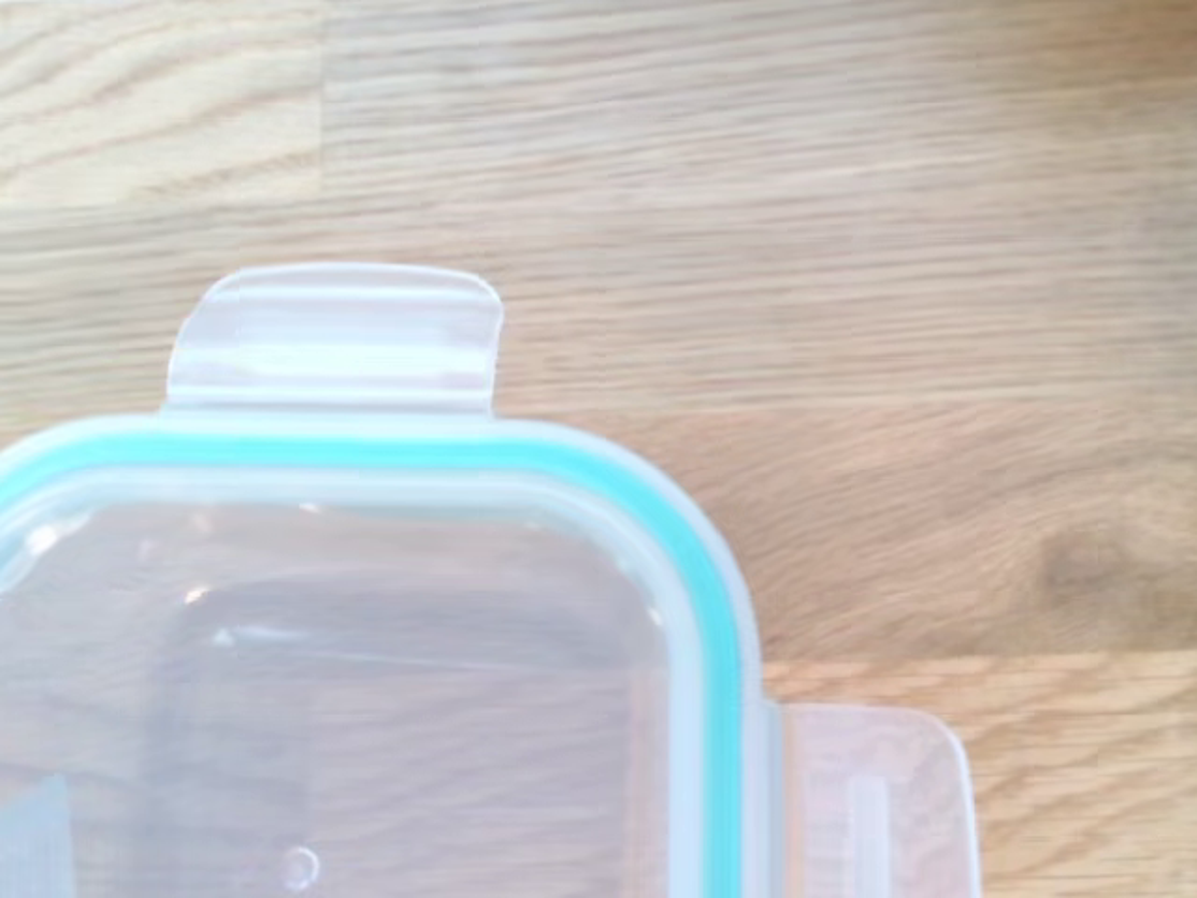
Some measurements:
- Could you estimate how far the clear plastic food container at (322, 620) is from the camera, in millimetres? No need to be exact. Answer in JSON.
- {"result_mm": 223}
